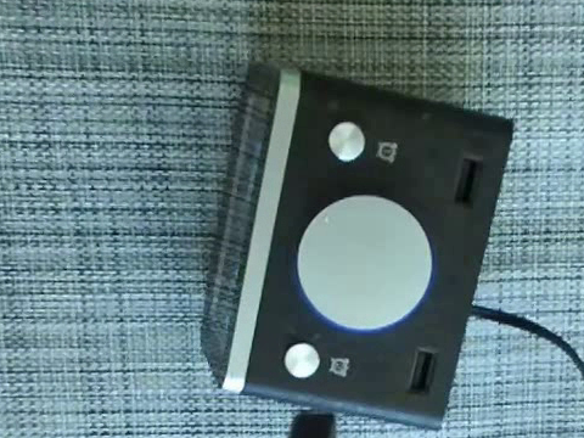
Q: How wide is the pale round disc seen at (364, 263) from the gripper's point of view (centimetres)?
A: 4.0
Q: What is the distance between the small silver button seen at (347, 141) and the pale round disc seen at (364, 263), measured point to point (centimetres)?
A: 3.5
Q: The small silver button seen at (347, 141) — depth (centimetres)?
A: 25.6
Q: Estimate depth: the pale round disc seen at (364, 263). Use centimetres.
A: 26.2
